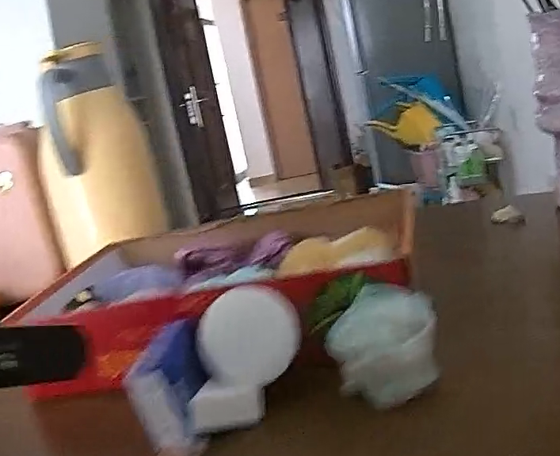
camera to the spot at pixel x=276, y=351 distance pls
a: 21 cm
b: 34 cm
b
Does the camera see the spot at pixel x=473, y=375 from a shorter distance than the spot at pixel x=188, y=112?
a: Yes
b: No
a
From the camera's point of view, which is nearer: the spot at pixel x=219, y=406 or the spot at pixel x=159, y=244?
a: the spot at pixel x=219, y=406
b: the spot at pixel x=159, y=244
a
Depth comparison between the spot at pixel x=307, y=136 and the spot at pixel x=106, y=30: which is farther?
a: the spot at pixel x=307, y=136
b: the spot at pixel x=106, y=30
a
Checking: how far is the spot at pixel x=307, y=136 from the spot at pixel x=473, y=375?
a: 720 cm
b: 351 cm
c: 503 cm
d: 245 cm
c
